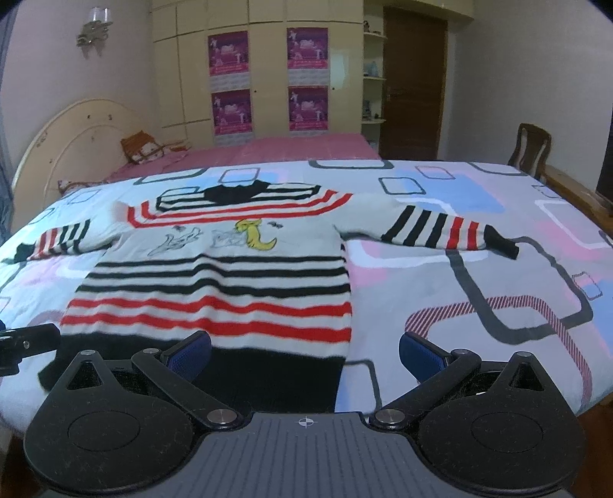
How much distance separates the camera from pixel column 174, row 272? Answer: Around 38.2cm.
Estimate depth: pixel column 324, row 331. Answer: That's 29.5cm.
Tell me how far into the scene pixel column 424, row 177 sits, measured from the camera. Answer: Close to 71.3cm.
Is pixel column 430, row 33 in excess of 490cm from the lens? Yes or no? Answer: no
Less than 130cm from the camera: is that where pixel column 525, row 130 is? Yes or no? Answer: no
